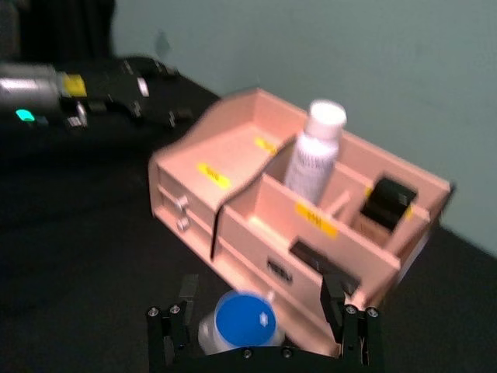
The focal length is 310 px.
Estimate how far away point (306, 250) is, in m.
0.314
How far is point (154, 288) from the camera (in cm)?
32.5
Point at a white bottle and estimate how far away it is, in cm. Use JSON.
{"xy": [315, 154], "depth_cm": 29.0}
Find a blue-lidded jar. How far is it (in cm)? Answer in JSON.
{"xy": [238, 322], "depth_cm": 25.7}
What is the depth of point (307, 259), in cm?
30.5
